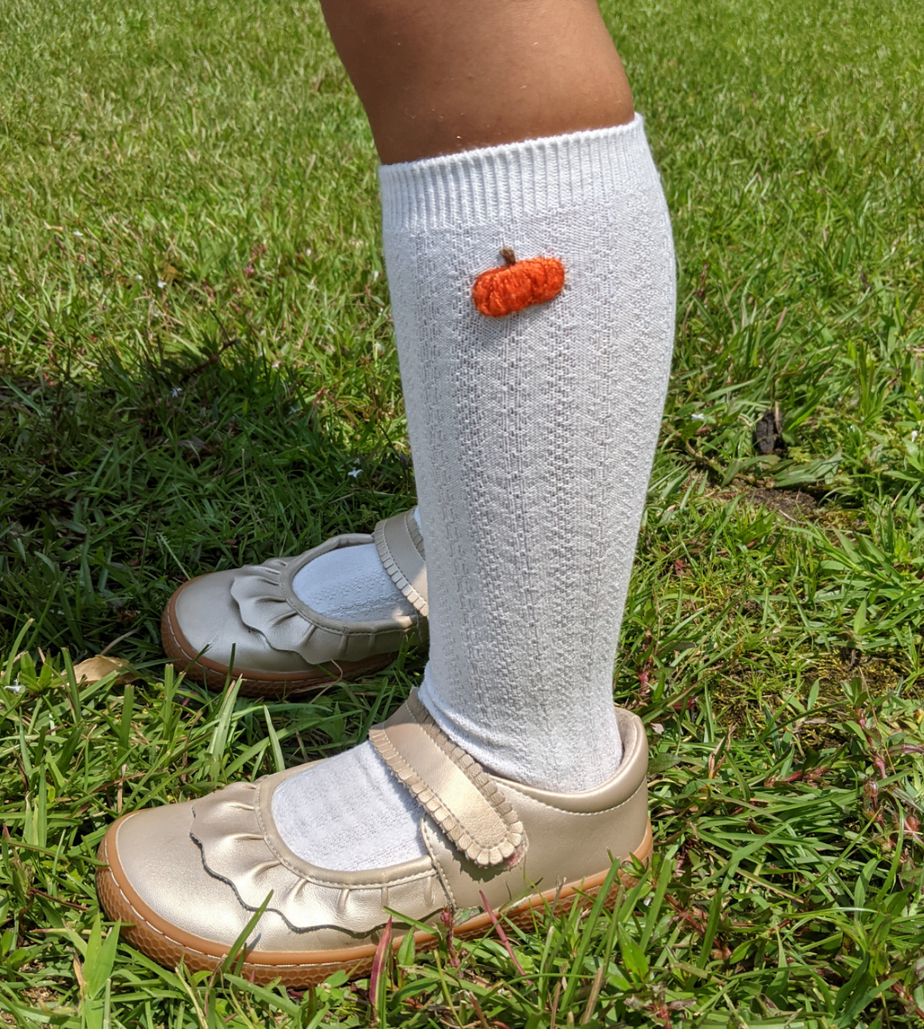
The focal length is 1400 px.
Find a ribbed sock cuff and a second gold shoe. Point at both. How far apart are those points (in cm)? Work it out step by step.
Ribbed sock cuff: pixel (515, 178), depth ≈ 41.5 cm
Second gold shoe: pixel (289, 622), depth ≈ 59.5 cm
Difference across the image ≈ 17.1 cm
Depth difference = 59.5 − 41.5 = 18.0 cm
Distance = √(difference across the image² + depth difference²) = √(17.1² + 18.0²) = 24.8 cm
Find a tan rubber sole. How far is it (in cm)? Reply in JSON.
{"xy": [318, 963], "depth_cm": 48.2}
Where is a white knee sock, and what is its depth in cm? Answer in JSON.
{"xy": [521, 457], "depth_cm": 43.4}
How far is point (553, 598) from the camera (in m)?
0.45
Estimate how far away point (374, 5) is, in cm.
41.0
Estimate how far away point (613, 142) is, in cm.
42.2
